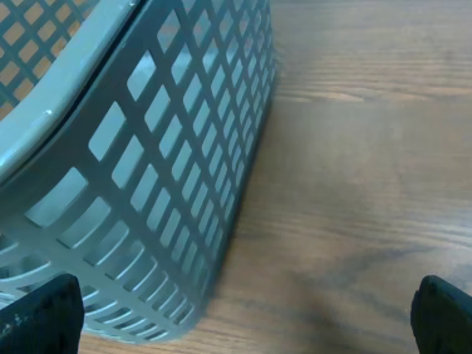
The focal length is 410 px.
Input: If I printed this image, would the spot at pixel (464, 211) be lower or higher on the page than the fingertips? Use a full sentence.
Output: The spot at pixel (464, 211) is higher in the image.
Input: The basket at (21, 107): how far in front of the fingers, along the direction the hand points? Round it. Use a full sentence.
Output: Counting only the direction the gripper points, the basket at (21, 107) is ahead of the jaw tips by 0.05 meters.
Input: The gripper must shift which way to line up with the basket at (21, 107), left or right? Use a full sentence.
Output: In this image, the basket at (21, 107) sits on the gripper's left.
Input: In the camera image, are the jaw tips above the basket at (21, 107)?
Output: No.
